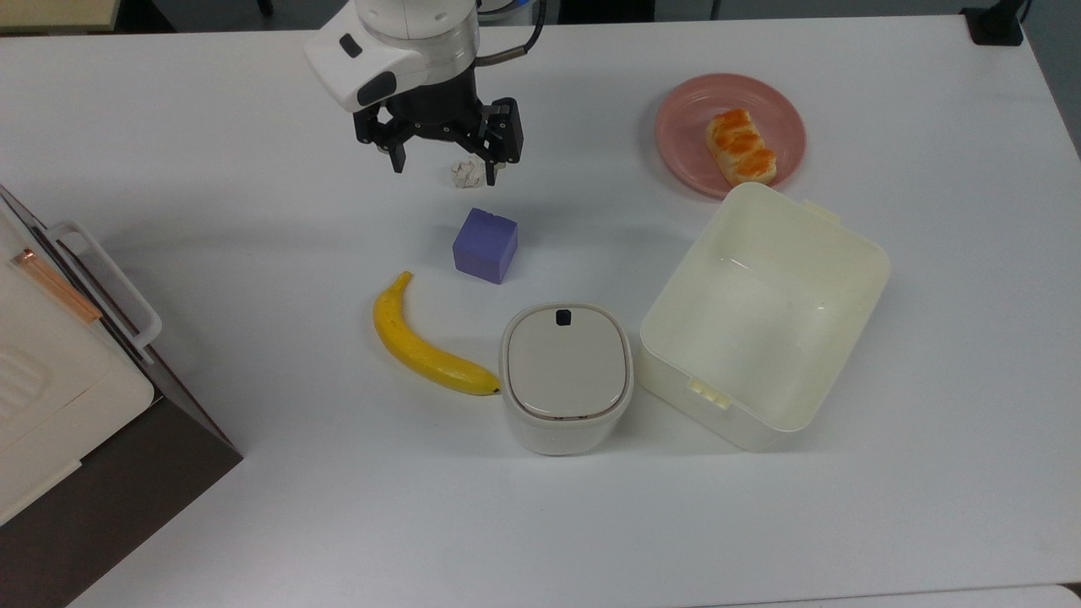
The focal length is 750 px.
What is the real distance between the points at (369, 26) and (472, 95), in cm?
11.4
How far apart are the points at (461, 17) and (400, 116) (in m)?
0.147
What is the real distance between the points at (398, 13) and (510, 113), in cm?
15.6
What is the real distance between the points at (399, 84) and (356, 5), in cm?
6.0
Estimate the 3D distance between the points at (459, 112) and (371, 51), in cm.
10.4
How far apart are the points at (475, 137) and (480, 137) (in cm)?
0.5
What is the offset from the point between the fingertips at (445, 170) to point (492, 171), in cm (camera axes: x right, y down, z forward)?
4.8, 0.5, -2.4
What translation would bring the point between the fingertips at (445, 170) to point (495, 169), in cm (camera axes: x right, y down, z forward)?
5.1, 0.4, -2.7
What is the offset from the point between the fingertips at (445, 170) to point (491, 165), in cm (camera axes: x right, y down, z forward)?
4.7, 0.2, -3.8
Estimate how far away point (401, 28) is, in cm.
52.2
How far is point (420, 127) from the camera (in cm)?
65.5
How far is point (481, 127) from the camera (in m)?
0.683
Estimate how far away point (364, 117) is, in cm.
66.8
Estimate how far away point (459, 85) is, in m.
0.598
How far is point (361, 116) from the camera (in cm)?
66.6
